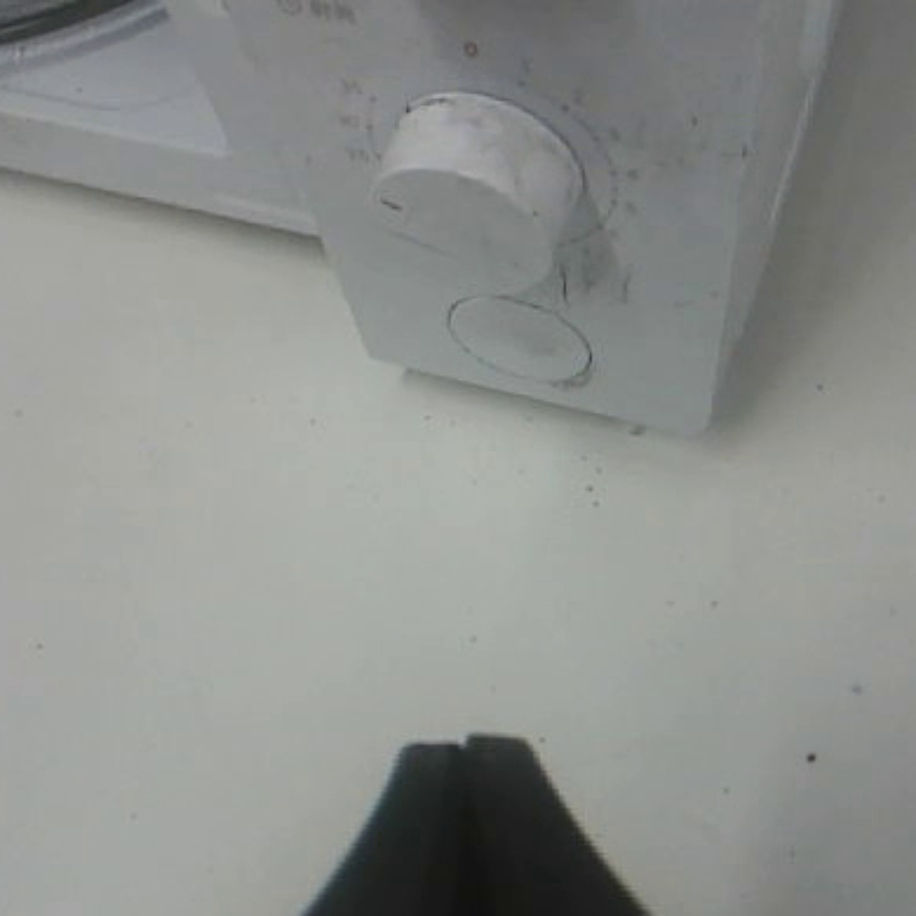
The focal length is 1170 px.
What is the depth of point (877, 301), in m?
0.324
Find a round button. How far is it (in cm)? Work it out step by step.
Position in the image: (522, 339)
Opposite edges: (450, 322), (587, 356)
Size in pixels = √((587 - 450)² + (356 - 322)²) = 141 px
True size ≈ 3.4 cm
Depth = focal length × true size / size in pixels = 1170 × 3.4 / 141 = 28.2 cm
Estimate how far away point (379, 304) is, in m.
0.286
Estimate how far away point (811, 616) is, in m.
0.294
